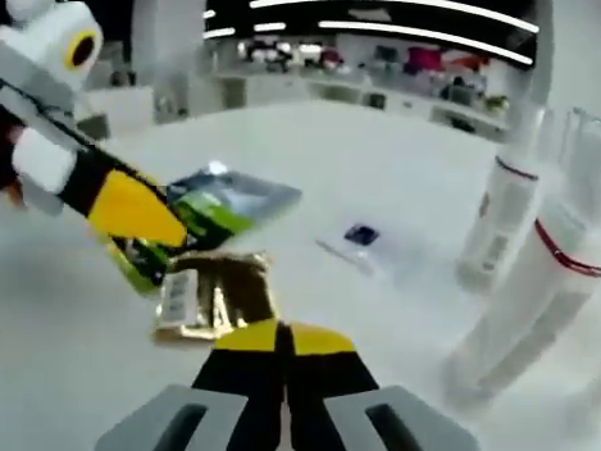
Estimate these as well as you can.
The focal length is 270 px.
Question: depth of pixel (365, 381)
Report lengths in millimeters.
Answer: Pixel (365, 381) sits about 70 millimeters away.

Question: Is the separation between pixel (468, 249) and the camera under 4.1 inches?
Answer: no

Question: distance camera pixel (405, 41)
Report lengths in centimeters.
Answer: Its depth is about 384.0 centimeters.

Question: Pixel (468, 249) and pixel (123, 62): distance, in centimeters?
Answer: They're about 516.6 centimeters apart.

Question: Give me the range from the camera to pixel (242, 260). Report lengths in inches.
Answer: Roughly 6.6 inches.

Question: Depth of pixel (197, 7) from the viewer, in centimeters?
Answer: It's about 309.6 centimeters away.

